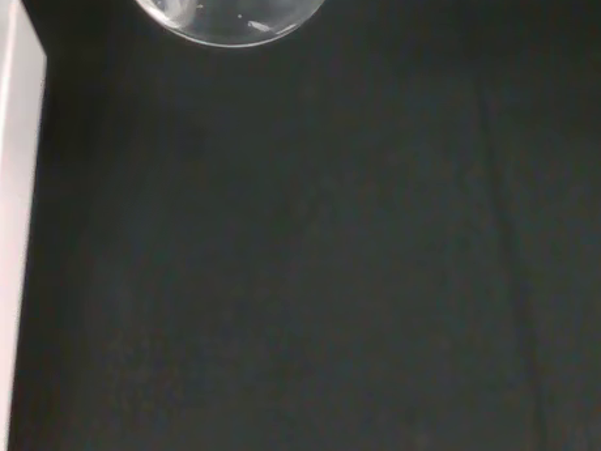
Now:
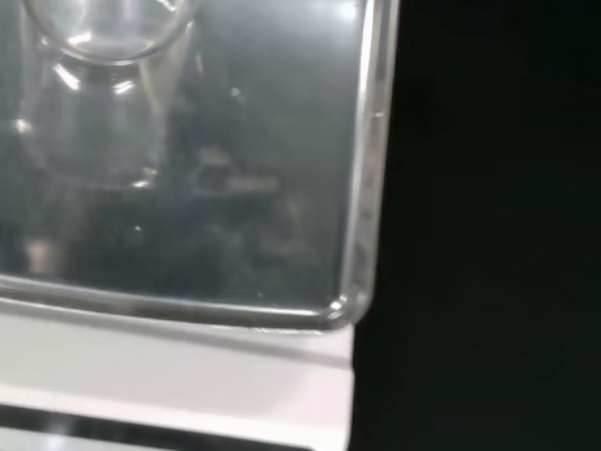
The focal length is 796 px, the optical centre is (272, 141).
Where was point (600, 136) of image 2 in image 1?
[285, 107]
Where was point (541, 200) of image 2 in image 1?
[231, 172]
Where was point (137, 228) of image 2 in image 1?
out of view
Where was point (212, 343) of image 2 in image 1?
out of view
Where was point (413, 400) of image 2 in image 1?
[116, 360]
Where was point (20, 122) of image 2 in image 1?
out of view
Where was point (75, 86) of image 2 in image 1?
out of view
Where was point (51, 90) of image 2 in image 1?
out of view
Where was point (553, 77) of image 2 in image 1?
[239, 68]
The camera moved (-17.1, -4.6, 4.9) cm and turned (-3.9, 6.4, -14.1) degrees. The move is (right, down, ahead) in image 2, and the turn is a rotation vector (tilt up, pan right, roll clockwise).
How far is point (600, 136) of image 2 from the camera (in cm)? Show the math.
Same point in image 1: (285, 107)
Lens distortion: small
Without the rotation = (285, 107) rotated by (3.9, -6.4, 14.1) degrees = (211, 46)
Shift in x = 211 − 600 = -389 px
Pixels from centre = 211 − 272 = -61 px
Depth = (focal length × move right − pixels from centre × move ahead) ÷ shift = (796 × (-17.1) − (-61) × 4.9) ÷ (-389) = (-13611.6 − (-298.9)) ÷ (-389) = -13312.7 ÷ (-389) = 34.2 cm
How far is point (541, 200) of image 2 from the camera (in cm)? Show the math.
Same point in image 1: (231, 172)
Lens distortion: small
Without the rotation = (231, 172) rotated by (3.9, -6.4, 14.1) degrees = (142, 96)
Shift in x = 142 − 541 = -399 px
Pixels from centre = 142 − 272 = -130 px
Depth = (focal length × move right − pixels from centre × move ahead) ÷ shift = (796 × (-17.1) − (-130) × 4.9) ÷ (-399) = (-13611.6 − (-637)) ÷ (-399) = -12974.6 ÷ (-399) = 32.5 cm
